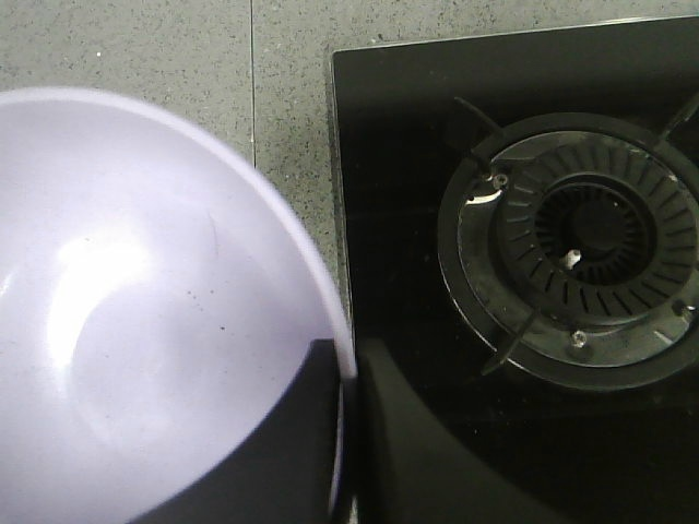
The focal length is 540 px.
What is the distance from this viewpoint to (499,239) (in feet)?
1.04

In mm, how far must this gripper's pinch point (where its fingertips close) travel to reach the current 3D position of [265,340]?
30

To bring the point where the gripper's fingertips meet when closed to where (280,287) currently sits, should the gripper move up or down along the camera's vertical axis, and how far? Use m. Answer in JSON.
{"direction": "up", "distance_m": 0.019}

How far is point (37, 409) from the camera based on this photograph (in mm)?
147

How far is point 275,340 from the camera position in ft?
0.46

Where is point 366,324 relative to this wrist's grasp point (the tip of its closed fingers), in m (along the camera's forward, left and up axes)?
(0.217, -0.011, -0.021)

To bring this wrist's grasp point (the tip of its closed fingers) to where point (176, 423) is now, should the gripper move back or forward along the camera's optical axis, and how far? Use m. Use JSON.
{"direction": "forward", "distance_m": 0.027}

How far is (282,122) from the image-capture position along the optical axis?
39.9 centimetres

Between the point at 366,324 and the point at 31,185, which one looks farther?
the point at 366,324

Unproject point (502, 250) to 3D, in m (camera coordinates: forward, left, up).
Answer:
(0.315, -0.089, -0.004)

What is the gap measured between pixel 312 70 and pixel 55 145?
307 millimetres

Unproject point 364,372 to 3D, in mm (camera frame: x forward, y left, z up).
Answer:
(100, -3, -24)

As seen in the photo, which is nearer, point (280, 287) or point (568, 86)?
point (280, 287)

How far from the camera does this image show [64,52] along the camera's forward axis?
43.2cm

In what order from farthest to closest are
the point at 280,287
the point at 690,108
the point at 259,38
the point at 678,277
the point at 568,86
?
the point at 259,38
the point at 568,86
the point at 690,108
the point at 678,277
the point at 280,287

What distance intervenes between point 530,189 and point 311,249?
23.2 cm

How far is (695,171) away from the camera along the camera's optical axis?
13.31 inches

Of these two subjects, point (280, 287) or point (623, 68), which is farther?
point (623, 68)

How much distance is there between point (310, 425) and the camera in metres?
0.08

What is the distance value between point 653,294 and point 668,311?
2.7 centimetres

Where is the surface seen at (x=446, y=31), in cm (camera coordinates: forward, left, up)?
(41.9, -7.5, 16.5)

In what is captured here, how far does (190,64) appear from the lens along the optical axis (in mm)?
422

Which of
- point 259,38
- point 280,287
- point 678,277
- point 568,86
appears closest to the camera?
point 280,287

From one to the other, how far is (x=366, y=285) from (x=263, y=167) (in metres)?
0.12

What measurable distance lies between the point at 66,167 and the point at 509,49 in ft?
1.15

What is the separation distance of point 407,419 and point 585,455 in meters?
0.26

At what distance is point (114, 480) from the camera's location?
5.72 inches
